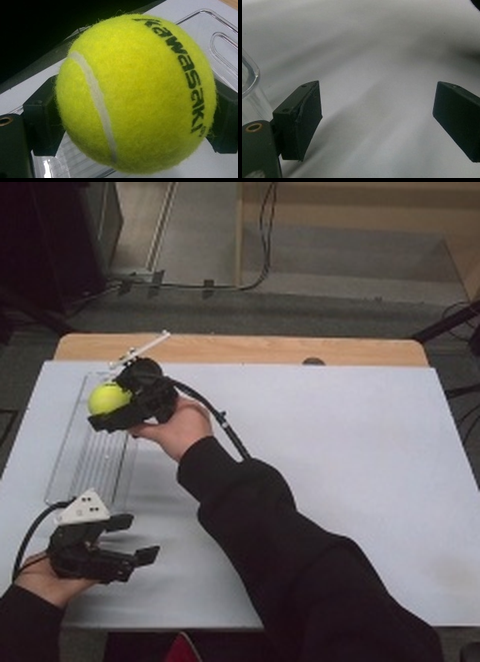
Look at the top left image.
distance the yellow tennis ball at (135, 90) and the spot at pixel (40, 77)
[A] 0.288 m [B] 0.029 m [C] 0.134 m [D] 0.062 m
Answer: A
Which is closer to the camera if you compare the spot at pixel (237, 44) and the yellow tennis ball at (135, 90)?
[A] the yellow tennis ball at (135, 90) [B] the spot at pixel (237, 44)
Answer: A
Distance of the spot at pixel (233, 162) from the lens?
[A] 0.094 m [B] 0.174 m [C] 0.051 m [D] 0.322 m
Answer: B
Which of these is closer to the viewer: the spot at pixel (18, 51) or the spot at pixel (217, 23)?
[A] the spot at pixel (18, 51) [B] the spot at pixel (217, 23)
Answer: B
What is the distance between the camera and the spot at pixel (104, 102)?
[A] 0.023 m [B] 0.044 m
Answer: B
